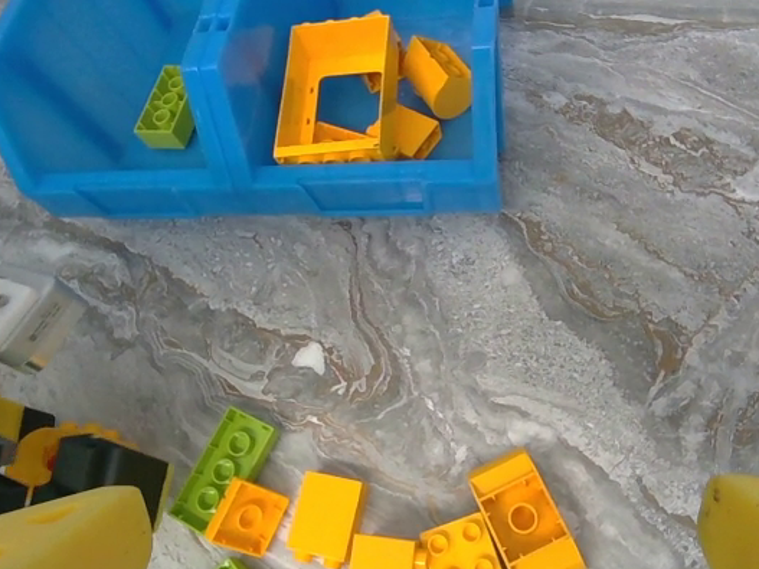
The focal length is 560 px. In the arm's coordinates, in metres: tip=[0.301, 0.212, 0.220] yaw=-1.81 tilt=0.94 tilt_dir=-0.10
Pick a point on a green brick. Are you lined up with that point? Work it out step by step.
Green brick: pixel (241, 444)
Spot straight below the gripper: (502, 556)
Offset right in the image ≈ -0.139 m
Offset up in the image ≈ 0.061 m
Image right, in the arm's axes = (cos(yaw), sin(yaw)) = (cos(-1.81), sin(-1.81)) = (-0.237, -0.972)
Image up, in the arm's axes = (-sin(yaw), cos(yaw)) = (0.972, -0.237)
Move = offset right * image right + offset up * image up = -0.139 * (-0.237, -0.972) + 0.061 * (0.972, -0.237) = (0.092, 0.121) m
New position = tip + move = (0.301, 0.212) + (0.092, 0.121) = (0.393, 0.333) m
Length of the move = sqrt(0.092^2 + 0.121^2) = 0.152 m
Lined up (within 0.02 m)? 0.152 >= 0.02, so no
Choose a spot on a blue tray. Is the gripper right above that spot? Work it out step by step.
Blue tray: pixel (59, 81)
Spot straight below the gripper: (502, 556)
Offset right in the image ≈ -0.260 m
Offset up in the image ≈ 0.288 m
Image right, in the arm's axes = (cos(yaw), sin(yaw)) = (cos(-1.81), sin(-1.81)) = (-0.237, -0.972)
Image up, in the arm's axes = (-sin(yaw), cos(yaw)) = (0.972, -0.237)
Move = offset right * image right + offset up * image up = -0.260 * (-0.237, -0.972) + 0.288 * (0.972, -0.237) = (0.342, 0.184) m
New position = tip + move = (0.301, 0.212) + (0.342, 0.184) = (0.643, 0.396) m
Length of the move = sqrt(0.342^2 + 0.184^2) = 0.388 m
Lined up (within 0.02 m)? 0.388 >= 0.02, so no
